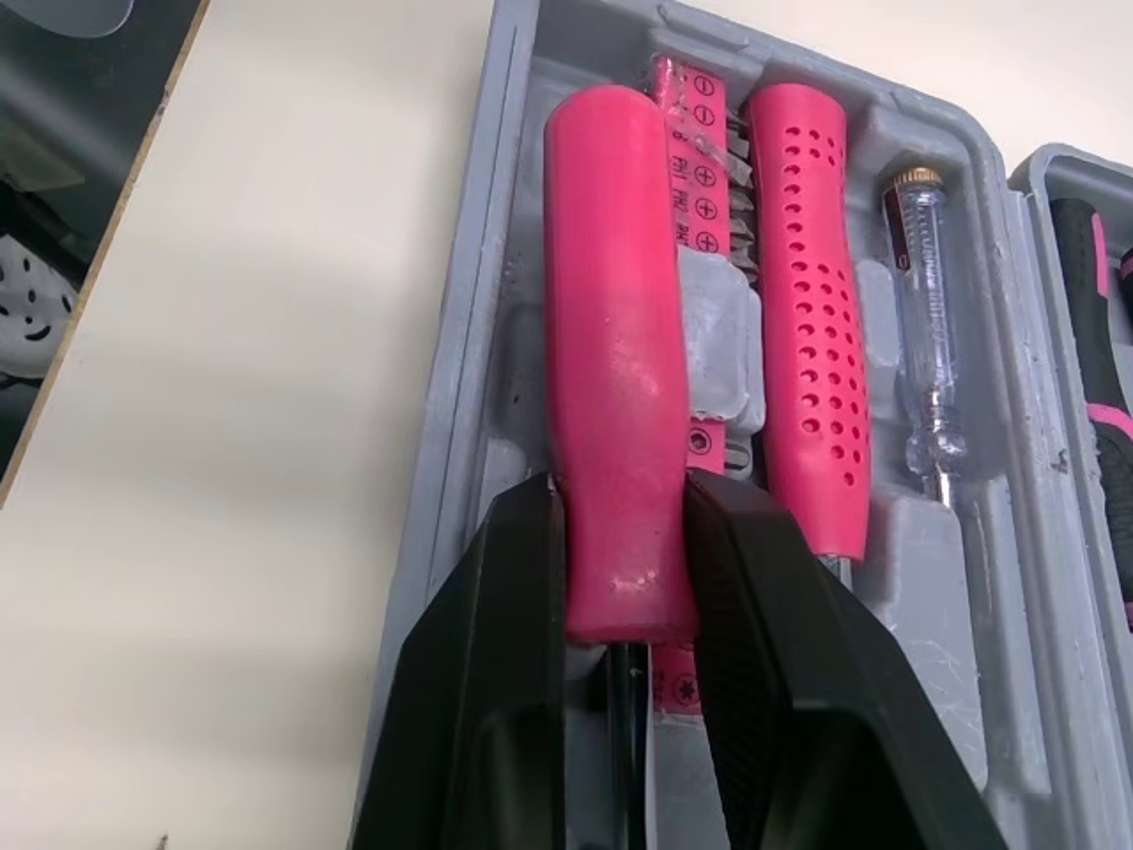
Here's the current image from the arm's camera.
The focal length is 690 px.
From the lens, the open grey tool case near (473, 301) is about 10.6 cm away.
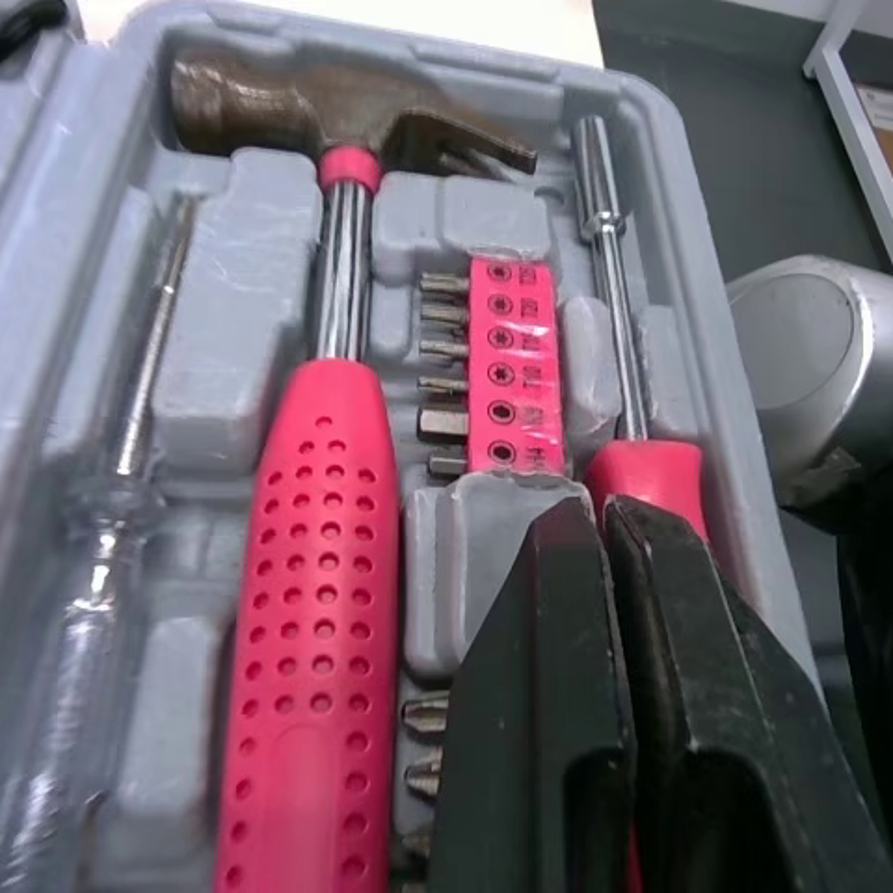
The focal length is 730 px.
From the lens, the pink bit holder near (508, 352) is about 12.5 cm away.
